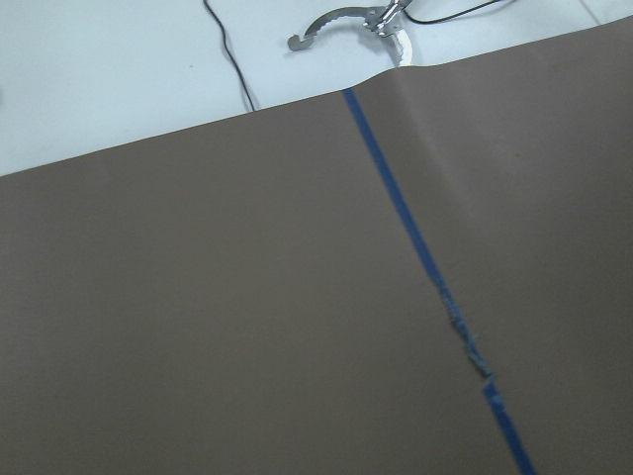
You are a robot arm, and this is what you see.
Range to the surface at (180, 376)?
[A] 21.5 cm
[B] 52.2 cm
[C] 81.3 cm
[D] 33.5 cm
[D]
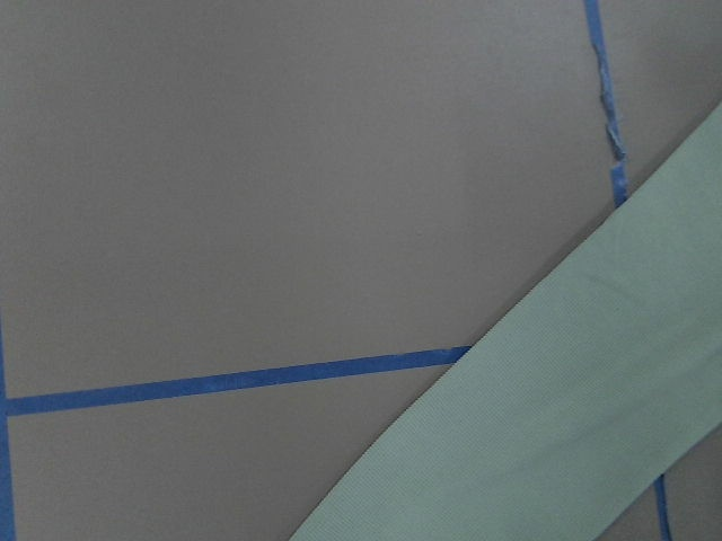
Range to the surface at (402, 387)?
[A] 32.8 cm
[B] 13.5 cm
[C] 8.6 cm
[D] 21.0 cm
[A]
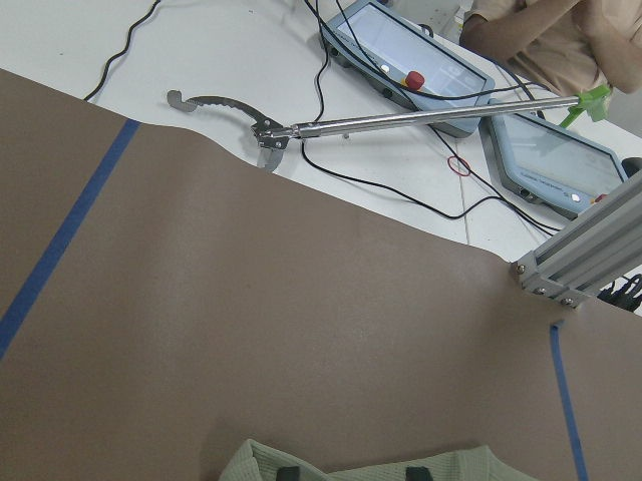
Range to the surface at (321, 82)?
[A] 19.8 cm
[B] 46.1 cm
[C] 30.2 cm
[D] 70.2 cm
[D]
